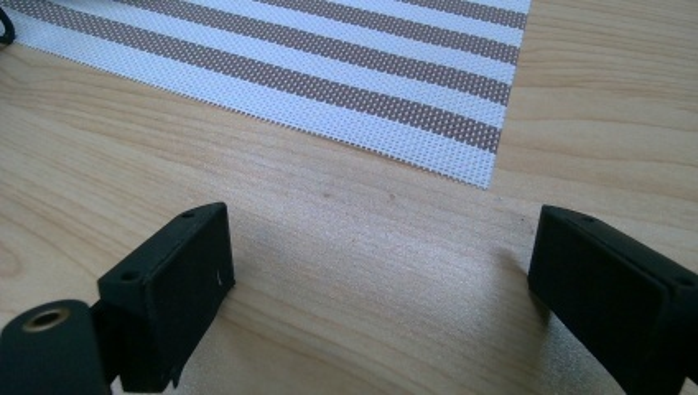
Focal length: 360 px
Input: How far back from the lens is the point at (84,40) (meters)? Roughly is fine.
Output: I'd estimate 0.15 meters.
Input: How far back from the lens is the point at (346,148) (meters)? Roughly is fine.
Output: I'd estimate 0.12 meters.
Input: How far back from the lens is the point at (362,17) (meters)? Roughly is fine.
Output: I'd estimate 0.15 meters.
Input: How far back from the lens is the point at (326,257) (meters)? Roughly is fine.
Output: I'd estimate 0.10 meters.
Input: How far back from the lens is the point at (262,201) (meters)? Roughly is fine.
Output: I'd estimate 0.11 meters.
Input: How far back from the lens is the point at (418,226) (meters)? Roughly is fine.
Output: I'd estimate 0.11 meters.
